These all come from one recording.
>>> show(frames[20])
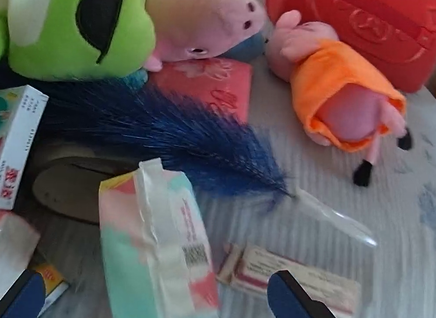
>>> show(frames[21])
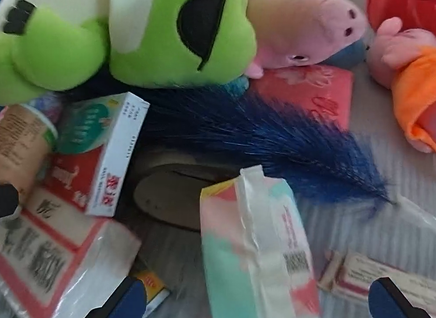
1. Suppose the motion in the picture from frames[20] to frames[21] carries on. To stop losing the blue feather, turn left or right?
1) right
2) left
1)
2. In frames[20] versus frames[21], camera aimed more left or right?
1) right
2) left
1)
